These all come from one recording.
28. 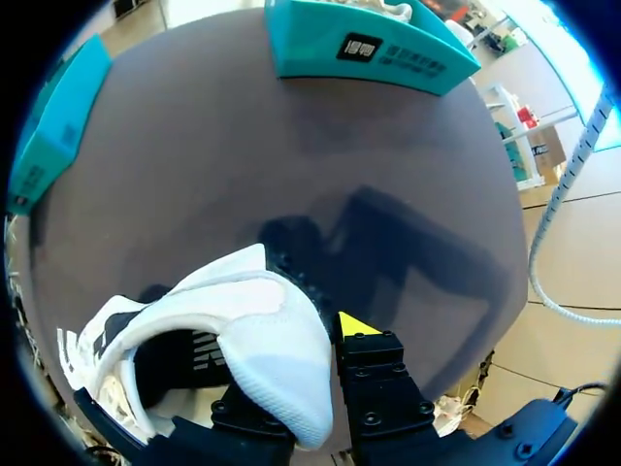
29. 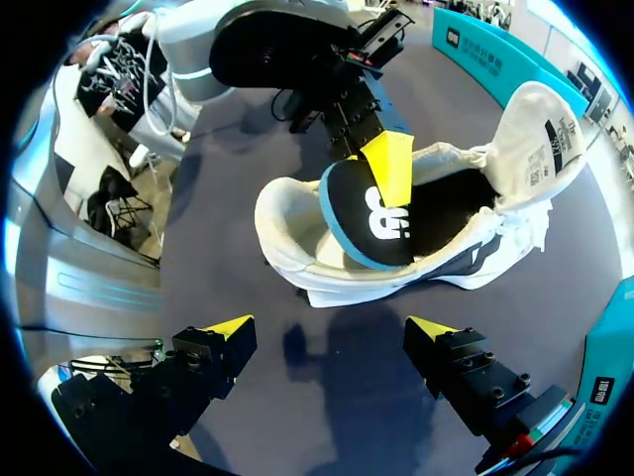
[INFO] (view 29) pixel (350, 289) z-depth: 12.5 centimetres
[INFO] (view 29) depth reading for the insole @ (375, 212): 10.2 centimetres
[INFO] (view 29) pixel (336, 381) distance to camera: 16.9 centimetres
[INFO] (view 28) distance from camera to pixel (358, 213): 25.1 centimetres
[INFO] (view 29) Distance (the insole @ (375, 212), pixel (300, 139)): 21.2 centimetres
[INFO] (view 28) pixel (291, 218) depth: 22.8 centimetres
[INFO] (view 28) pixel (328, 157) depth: 24.4 centimetres
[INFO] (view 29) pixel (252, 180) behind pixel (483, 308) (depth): 8.8 centimetres
